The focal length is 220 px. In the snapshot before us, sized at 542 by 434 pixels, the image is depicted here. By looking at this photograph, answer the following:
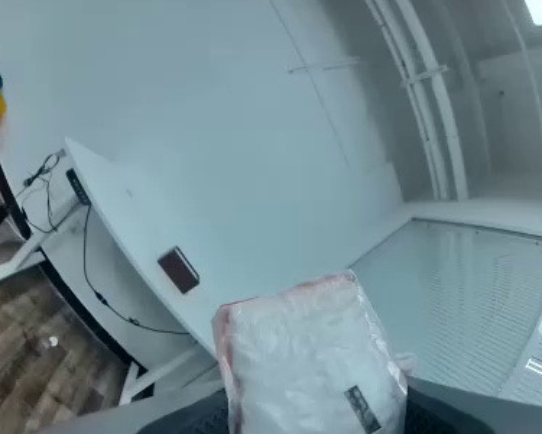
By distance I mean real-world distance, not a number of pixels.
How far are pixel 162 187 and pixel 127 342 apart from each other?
996 millimetres

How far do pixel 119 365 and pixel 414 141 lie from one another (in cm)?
311.5

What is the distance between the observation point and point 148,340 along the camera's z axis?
1.15 metres

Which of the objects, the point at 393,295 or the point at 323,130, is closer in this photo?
the point at 393,295

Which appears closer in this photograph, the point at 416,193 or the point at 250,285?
the point at 250,285

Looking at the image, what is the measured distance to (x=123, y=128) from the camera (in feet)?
4.30

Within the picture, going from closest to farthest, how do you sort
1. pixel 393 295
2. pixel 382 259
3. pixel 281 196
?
pixel 393 295 < pixel 382 259 < pixel 281 196

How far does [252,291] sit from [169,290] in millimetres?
785

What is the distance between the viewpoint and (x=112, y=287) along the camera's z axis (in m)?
1.06

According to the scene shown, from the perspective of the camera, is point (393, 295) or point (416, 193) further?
point (416, 193)

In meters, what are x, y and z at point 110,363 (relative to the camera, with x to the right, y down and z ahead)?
(-1.043, 0.829, 1.028)

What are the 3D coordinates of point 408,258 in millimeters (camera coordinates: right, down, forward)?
(867, 232, 1197)

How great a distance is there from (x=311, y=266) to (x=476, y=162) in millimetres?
1839

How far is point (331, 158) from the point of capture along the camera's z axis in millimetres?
1725

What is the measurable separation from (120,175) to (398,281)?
70.40 inches

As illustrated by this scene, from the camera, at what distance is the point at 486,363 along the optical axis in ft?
1.32

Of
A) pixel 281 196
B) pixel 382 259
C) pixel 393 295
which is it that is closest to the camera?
pixel 393 295

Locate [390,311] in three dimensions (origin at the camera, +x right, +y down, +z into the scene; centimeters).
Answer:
(57.8, 44.3, 88.0)

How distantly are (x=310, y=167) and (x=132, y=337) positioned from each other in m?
1.69

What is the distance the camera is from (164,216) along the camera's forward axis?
1.42m

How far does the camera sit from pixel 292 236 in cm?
167.6

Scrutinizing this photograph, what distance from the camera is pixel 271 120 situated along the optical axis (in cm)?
157.3

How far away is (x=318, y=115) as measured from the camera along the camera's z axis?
166.9cm
